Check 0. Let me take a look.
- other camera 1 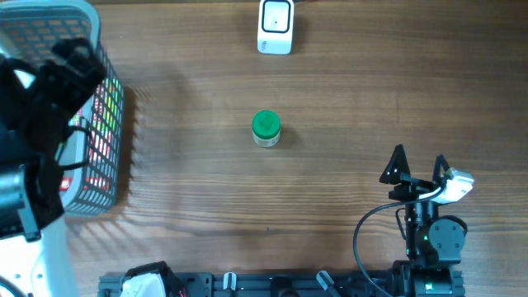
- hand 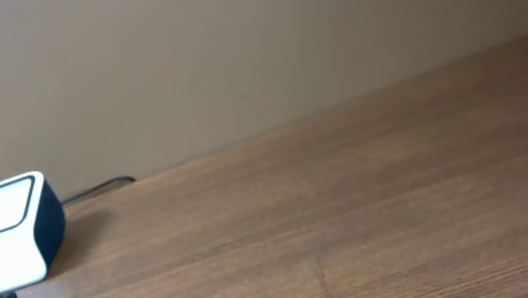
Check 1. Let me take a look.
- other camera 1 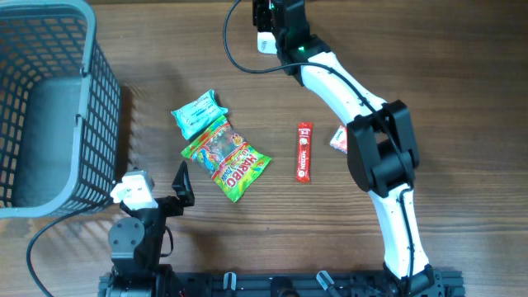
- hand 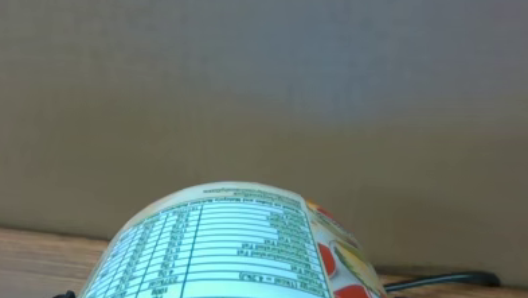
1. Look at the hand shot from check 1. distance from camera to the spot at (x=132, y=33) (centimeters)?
It's roughly 19.1 centimeters from the lens.
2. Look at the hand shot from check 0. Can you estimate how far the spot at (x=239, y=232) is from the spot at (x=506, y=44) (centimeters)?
Best guess: 48.0 centimeters.
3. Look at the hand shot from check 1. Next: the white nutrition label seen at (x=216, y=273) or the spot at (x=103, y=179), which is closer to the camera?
Closer: the white nutrition label seen at (x=216, y=273)
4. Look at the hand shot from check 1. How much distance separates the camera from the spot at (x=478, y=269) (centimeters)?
I'd estimate 27.7 centimeters.
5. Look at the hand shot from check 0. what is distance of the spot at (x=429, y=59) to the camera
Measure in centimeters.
Maybe 63.5 centimeters.
